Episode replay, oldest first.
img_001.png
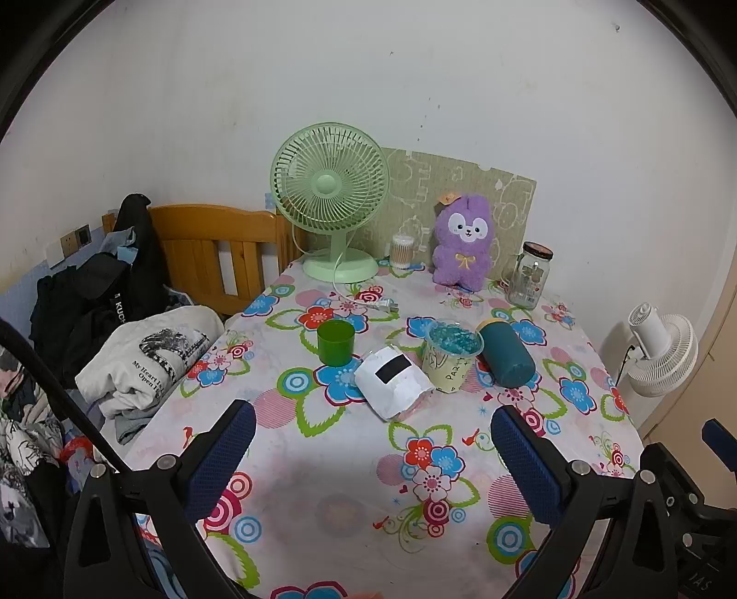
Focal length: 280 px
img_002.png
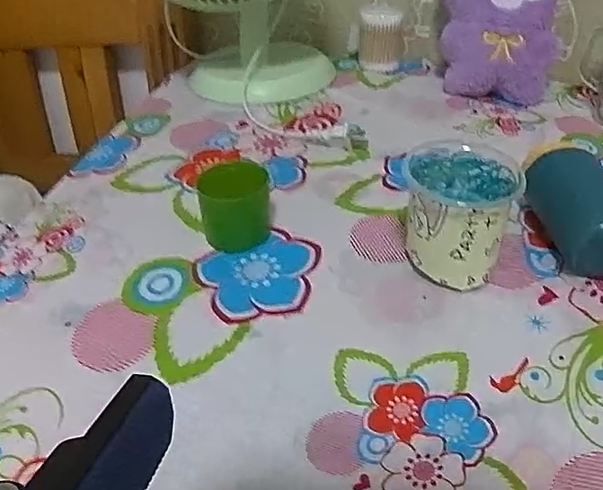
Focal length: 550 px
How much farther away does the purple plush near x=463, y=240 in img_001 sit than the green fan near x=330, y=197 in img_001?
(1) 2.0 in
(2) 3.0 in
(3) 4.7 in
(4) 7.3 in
3
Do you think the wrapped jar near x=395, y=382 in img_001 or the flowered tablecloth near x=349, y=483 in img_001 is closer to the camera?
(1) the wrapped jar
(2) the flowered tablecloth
2
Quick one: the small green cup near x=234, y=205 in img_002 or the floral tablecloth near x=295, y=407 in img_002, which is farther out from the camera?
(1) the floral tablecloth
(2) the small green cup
2
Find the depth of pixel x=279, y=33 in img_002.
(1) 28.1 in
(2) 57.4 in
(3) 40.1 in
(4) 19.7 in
1
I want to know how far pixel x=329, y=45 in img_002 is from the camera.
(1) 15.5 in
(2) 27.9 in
2
